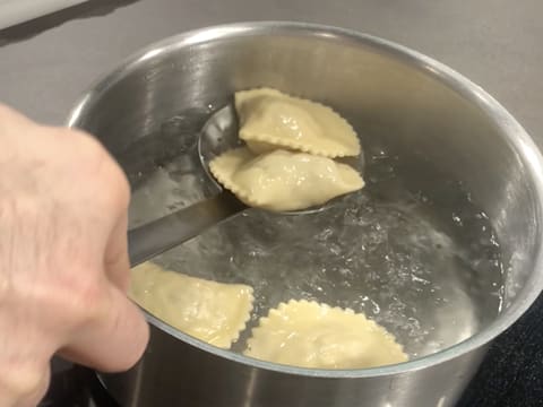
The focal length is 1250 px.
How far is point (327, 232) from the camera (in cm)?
62.7
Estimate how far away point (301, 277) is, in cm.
60.2
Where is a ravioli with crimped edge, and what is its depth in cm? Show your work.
Location: (322, 338)
Edges: (252, 331), (402, 347)
Size in pixels = √((402 - 252)² + (347 - 331)²) = 151 px
Real size ≈ 6.8 cm
Distance from the camera = focal length · real size / size in pixels = 1250 · 6.8 / 151 = 56.3 cm
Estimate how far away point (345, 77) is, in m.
0.666
